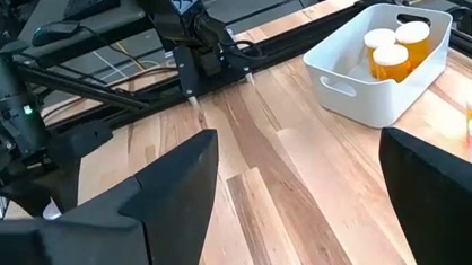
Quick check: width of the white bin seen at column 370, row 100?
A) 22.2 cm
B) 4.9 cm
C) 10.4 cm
A
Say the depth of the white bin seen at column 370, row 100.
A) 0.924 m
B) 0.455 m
B
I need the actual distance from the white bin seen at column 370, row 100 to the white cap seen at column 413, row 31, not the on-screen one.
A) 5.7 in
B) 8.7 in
A
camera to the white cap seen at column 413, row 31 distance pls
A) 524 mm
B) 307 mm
A
